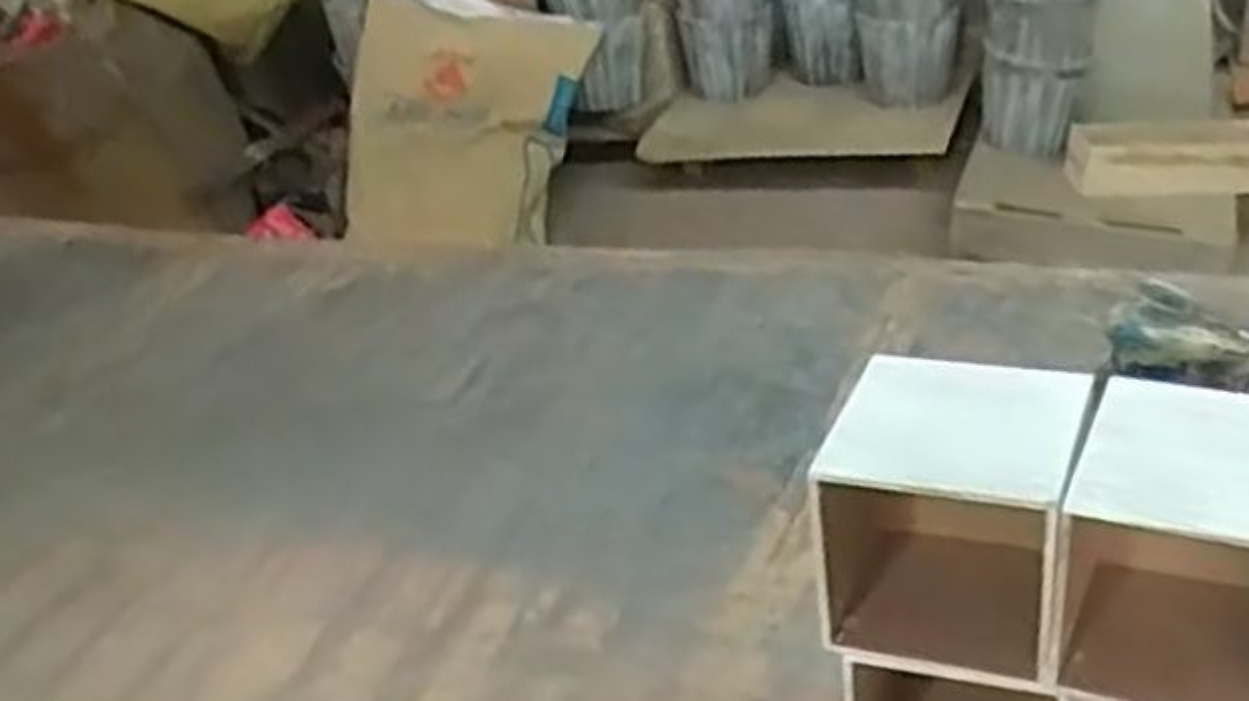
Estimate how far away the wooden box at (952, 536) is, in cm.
61.3
